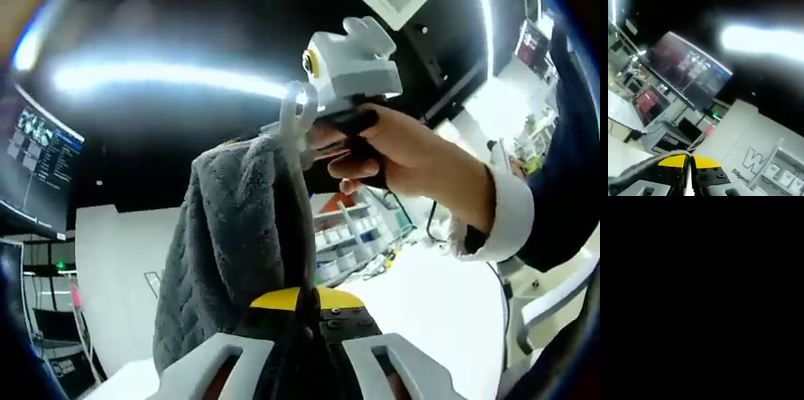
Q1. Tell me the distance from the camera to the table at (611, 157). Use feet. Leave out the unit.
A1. 0.9

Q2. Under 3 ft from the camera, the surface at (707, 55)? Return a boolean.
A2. true

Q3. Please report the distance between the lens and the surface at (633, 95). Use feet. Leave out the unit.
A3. 13.6

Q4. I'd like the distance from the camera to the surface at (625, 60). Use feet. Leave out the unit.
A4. 13.5

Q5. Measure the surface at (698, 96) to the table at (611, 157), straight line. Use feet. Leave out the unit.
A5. 1.8

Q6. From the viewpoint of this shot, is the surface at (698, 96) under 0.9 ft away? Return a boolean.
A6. false

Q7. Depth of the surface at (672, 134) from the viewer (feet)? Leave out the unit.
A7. 7.3

